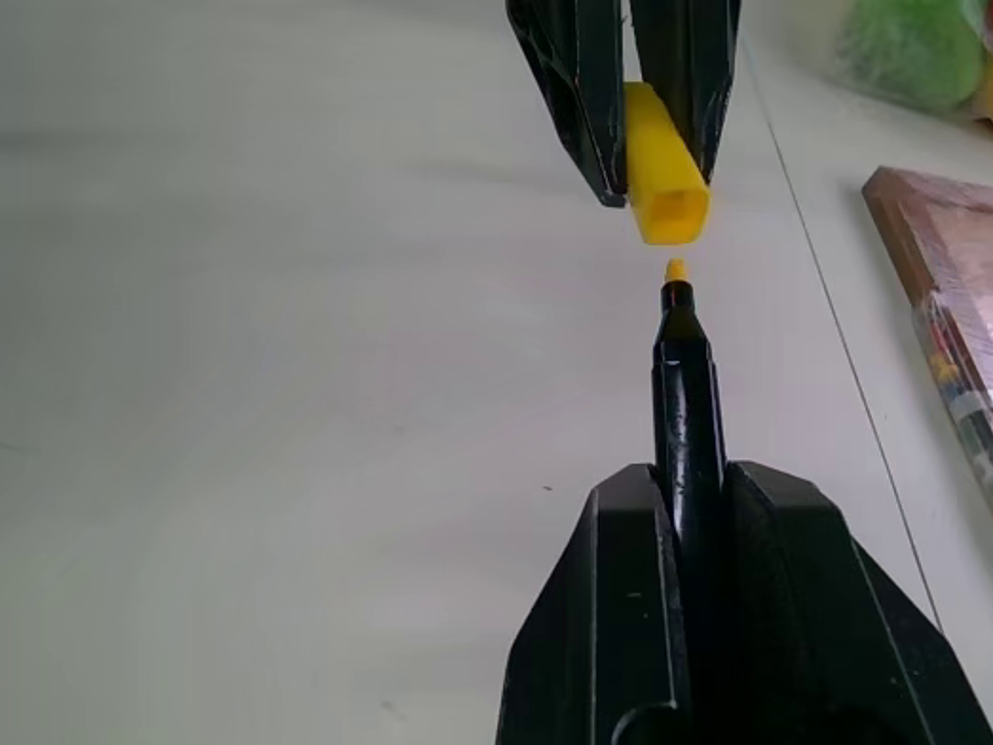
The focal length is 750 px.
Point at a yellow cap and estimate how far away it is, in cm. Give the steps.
Location: (671, 194)
Edges: (626, 164), (693, 161)
Apparent span = sqrt((693 - 626)**2 + (164 - 161)**2) = 67 px
Actual span ~ 1.0 cm
Distance from the camera = focal length * actual span / apparent span = 750 * 1.0 / 67 = 11.2 cm
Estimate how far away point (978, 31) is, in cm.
41.6
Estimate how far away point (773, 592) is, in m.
0.069
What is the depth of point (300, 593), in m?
0.200
